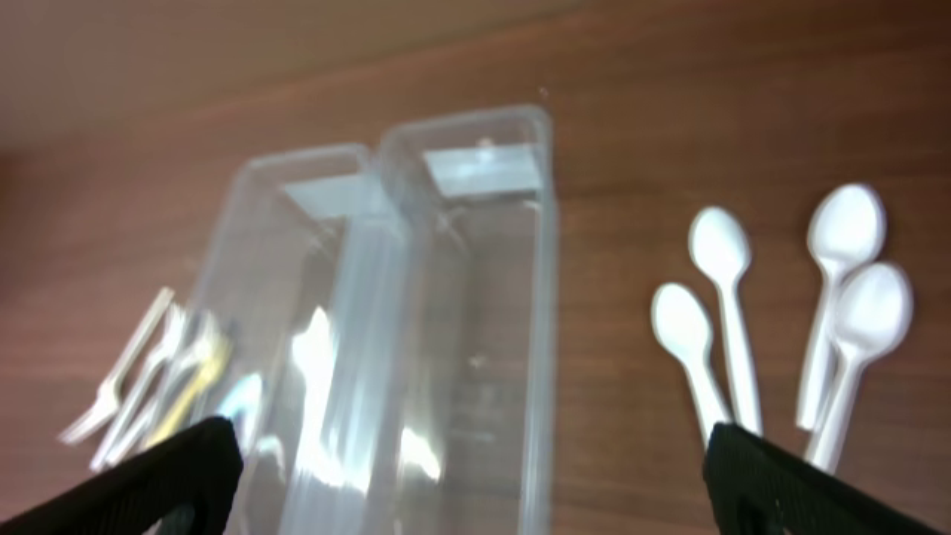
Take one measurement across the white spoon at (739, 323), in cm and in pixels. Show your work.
Actual size: about 13.6 cm
Opposite edges: (708, 209), (757, 389)
Size in pixels = sqrt((757 - 708)^2 + (389 - 209)^2) = 187 px
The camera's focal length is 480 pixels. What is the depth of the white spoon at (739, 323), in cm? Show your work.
Distance = focal length * actual size / size in pixels = 480 * 13.6 / 187 = 34.9 cm
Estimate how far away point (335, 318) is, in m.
0.431
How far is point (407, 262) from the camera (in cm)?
43.3
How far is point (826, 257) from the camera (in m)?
0.320
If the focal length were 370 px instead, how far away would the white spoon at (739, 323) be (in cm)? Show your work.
Distance = focal length * actual size / size in pixels = 370 * 13.6 / 187 = 26.9 cm
